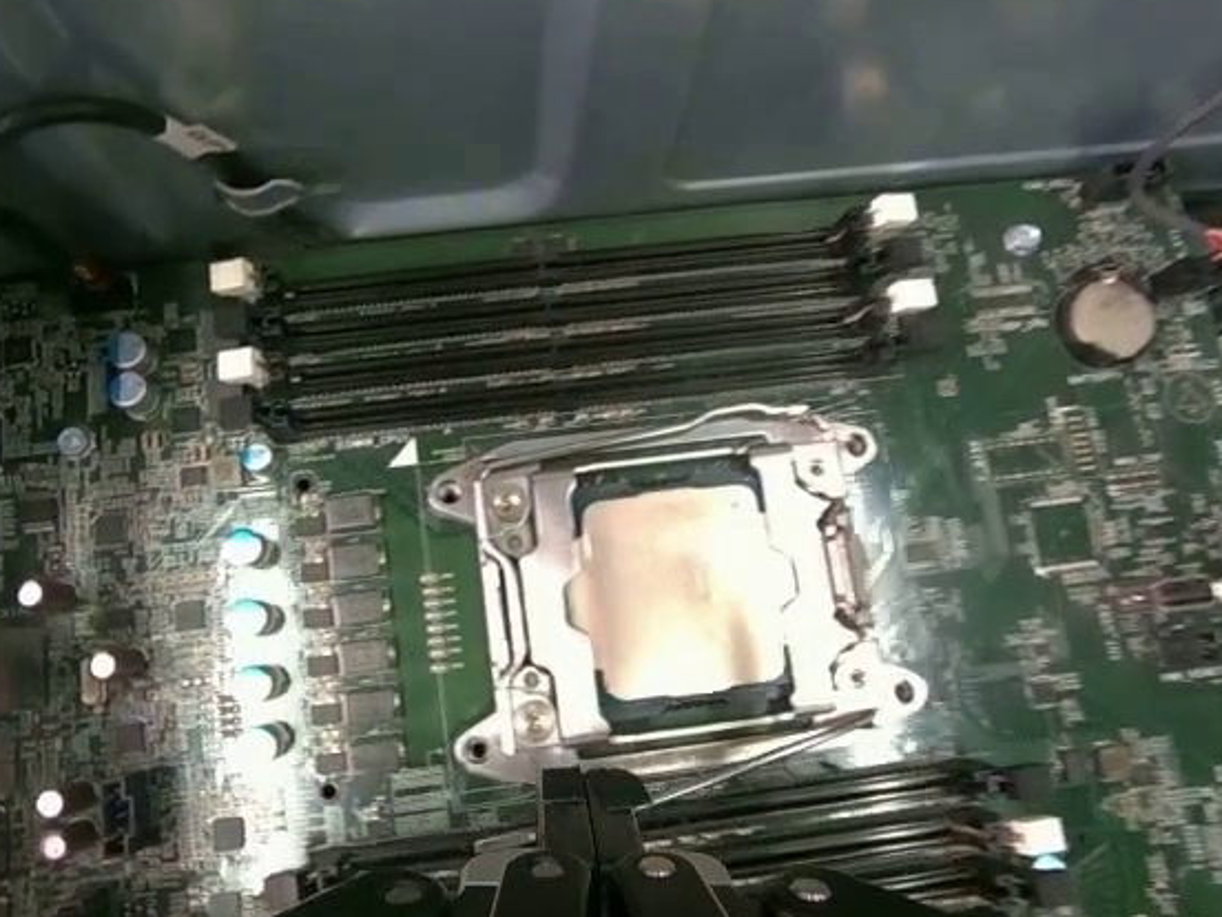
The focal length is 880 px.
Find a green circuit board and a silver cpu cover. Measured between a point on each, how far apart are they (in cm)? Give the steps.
Green circuit board: at (1039, 486), depth ≈ 20.3 cm
Silver cpu cover: at (705, 585), depth ≈ 18.8 cm
Difference across the image ≈ 8.4 cm
Depth difference = 20.3 - 18.8 = 1.5 cm
Distance = √(difference across the image² + depth difference²) = √(8.4² + 1.5²) = 8.5 cm
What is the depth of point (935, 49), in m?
0.166
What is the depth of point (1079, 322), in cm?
20.5
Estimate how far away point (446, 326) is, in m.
0.202
